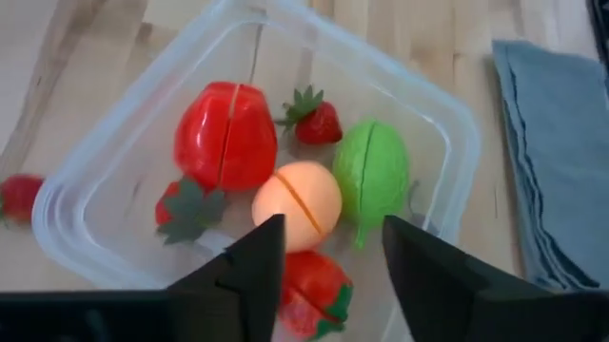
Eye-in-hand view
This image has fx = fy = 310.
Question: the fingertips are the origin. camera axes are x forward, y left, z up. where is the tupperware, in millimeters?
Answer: (135, 47, 123)

